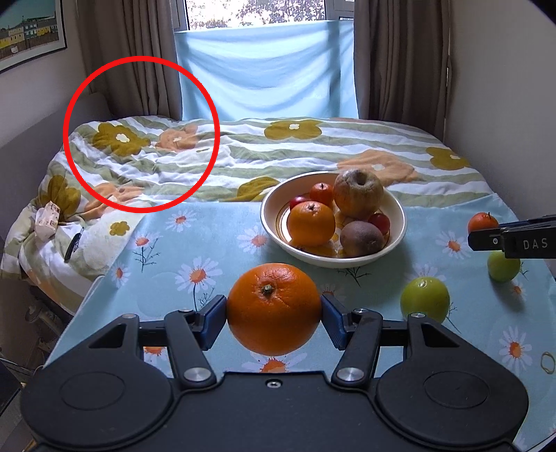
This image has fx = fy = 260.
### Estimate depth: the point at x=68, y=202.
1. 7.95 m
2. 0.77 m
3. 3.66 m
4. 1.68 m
2

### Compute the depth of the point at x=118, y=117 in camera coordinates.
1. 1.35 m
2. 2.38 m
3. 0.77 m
1

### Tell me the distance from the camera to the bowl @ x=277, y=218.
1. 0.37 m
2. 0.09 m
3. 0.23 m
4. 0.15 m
1

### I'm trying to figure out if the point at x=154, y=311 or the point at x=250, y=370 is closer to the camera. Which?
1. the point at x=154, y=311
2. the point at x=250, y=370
2

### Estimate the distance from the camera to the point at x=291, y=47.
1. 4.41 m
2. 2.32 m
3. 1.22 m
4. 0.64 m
3

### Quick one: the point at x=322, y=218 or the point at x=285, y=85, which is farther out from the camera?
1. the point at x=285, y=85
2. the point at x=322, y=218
1

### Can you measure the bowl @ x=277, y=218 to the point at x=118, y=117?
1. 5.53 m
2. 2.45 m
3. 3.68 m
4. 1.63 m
4

